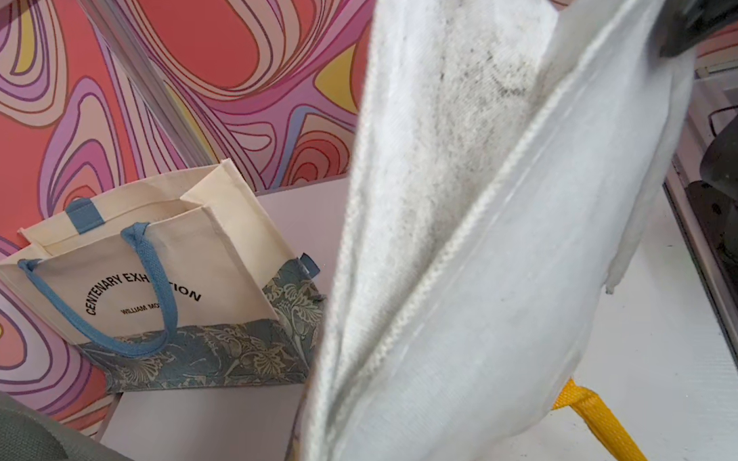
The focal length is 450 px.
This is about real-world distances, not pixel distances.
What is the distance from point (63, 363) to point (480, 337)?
2.221ft

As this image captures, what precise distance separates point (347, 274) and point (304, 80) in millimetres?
724

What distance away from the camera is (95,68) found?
0.70m

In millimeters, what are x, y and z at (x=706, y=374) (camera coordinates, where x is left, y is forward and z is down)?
(-286, 431, 117)

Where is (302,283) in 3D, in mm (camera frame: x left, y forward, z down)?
(87, 576, 65)

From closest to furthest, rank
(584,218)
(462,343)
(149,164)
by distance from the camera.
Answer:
(462,343) → (584,218) → (149,164)

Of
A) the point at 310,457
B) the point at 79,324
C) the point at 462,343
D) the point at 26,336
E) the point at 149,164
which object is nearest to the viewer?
the point at 310,457

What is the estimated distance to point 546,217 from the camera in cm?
11.8

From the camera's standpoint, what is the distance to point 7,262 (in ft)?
1.62

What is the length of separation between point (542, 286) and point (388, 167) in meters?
0.06

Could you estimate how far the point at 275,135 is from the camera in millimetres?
846

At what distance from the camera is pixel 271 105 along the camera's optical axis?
80.2 centimetres

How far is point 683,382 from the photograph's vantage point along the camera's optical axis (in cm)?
43.1

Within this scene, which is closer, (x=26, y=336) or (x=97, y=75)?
(x=26, y=336)

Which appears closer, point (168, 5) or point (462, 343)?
point (462, 343)

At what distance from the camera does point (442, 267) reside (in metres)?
0.10

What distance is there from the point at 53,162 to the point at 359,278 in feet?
2.32

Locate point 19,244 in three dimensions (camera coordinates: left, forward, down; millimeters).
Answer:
(472, 554, 17)

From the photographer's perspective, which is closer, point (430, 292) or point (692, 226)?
point (430, 292)

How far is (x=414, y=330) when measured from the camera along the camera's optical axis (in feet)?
0.31

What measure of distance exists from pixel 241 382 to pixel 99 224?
27.0 cm

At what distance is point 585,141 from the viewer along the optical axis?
0.12 m
